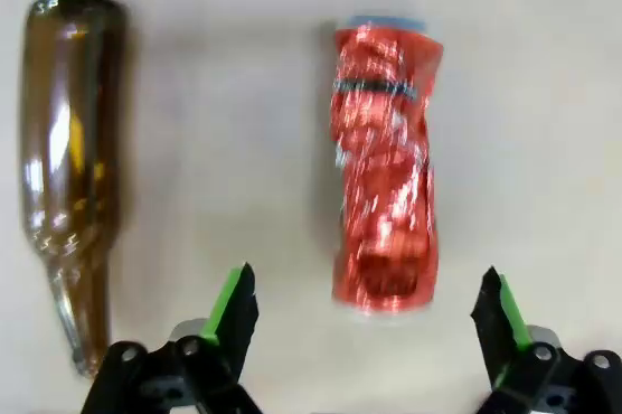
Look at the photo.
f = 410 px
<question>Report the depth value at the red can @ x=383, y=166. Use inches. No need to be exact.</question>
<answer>It's 7 inches away.</answer>
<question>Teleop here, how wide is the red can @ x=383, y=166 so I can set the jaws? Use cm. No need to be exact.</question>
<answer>About 4 centimetres.</answer>
